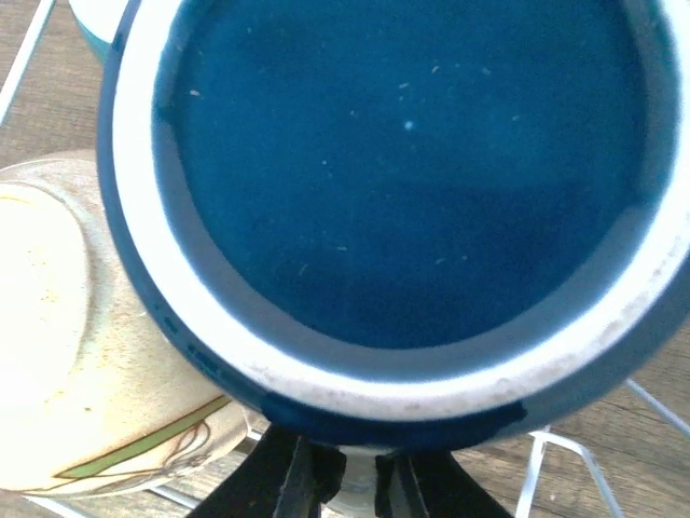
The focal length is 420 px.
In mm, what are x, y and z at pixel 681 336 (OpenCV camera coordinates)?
(122, 28, 150)

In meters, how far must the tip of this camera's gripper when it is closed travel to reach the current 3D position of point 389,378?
0.048

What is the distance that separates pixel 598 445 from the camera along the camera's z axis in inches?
5.85

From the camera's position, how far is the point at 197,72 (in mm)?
63

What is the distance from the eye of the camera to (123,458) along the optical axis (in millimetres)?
102

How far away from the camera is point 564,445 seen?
0.150 metres

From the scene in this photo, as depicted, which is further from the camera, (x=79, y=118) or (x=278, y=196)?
(x=79, y=118)

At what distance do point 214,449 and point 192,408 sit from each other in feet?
0.070

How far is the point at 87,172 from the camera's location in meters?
0.109

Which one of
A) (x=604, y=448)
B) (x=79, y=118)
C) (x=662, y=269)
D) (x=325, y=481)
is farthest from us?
(x=79, y=118)

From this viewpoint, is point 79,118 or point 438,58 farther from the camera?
point 79,118

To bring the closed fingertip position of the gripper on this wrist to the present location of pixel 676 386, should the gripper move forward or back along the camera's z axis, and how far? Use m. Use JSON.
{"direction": "forward", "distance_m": 0.053}

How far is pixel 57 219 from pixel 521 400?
10.4 centimetres

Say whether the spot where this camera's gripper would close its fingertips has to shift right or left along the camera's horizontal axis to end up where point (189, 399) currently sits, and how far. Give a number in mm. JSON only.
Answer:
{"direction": "left", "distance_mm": 41}

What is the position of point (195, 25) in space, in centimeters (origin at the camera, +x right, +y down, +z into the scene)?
(-2.2, -3.5, 6.2)

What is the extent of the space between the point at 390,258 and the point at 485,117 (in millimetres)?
25

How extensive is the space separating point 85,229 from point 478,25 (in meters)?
0.093

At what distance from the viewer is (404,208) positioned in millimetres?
62

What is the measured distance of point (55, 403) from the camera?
9.2 centimetres

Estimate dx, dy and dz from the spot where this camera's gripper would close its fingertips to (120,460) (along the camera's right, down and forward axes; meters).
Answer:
(-0.056, 0.015, 0.006)

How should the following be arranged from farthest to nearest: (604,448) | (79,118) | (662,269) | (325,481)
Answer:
(79,118)
(604,448)
(325,481)
(662,269)

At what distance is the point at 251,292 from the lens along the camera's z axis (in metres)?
0.058

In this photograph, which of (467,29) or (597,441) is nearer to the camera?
(467,29)

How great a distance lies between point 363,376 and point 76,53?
0.758ft

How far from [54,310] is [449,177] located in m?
0.090

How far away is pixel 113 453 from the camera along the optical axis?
100mm

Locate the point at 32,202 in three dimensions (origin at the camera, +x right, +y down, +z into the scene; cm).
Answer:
(-7.4, -1.3, 9.9)
